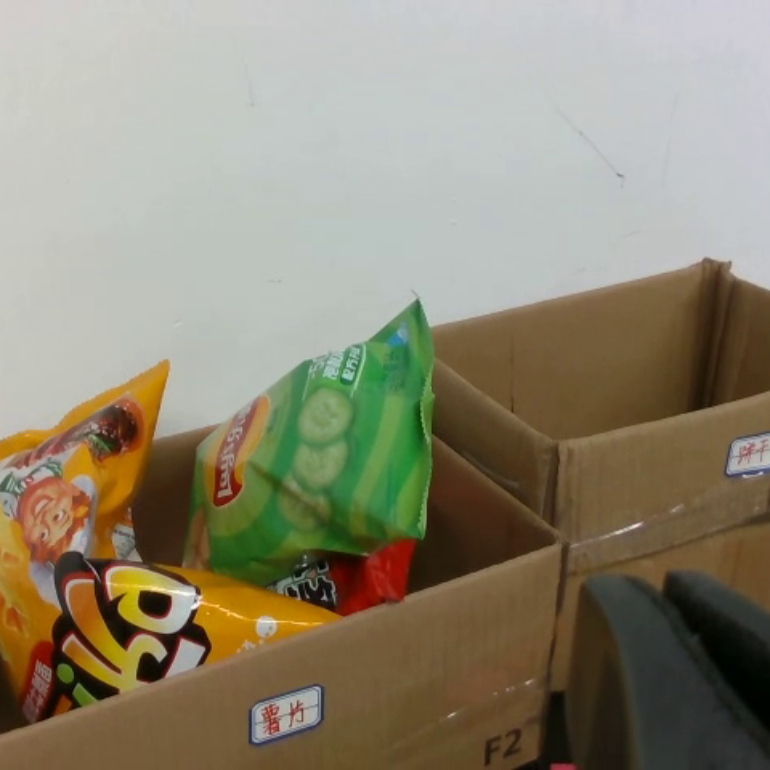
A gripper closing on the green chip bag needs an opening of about 3.7 inches.
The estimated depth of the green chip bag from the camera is 17.7 inches.
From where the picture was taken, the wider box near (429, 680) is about 19.3 inches away.
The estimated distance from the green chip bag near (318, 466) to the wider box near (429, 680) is 5.2 inches.
